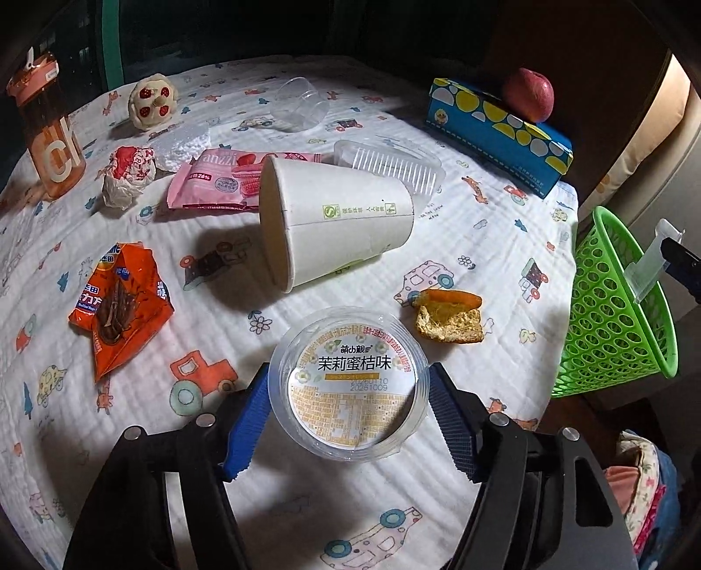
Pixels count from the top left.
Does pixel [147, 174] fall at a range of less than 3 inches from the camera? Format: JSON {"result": false}
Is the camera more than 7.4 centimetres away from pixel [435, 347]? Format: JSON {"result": true}
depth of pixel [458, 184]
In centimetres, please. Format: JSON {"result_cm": 26.7}
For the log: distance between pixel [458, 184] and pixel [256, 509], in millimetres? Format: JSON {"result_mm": 335}
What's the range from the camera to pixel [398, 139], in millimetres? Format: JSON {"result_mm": 300}
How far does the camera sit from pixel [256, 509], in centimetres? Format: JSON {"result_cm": 10.0}
